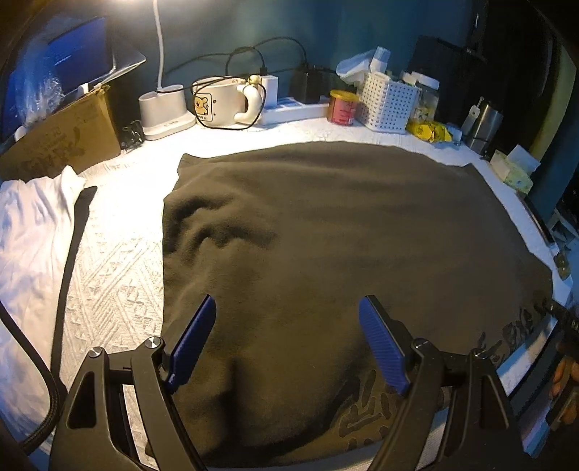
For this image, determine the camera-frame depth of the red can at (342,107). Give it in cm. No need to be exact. 35cm.
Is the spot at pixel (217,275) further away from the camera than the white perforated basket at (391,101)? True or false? False.
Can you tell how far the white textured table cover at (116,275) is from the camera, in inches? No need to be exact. 6in.
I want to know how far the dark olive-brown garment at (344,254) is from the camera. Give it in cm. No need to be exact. 19cm.
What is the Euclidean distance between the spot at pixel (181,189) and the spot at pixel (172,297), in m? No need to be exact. 0.10m.
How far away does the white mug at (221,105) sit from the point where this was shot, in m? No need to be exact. 0.32m.
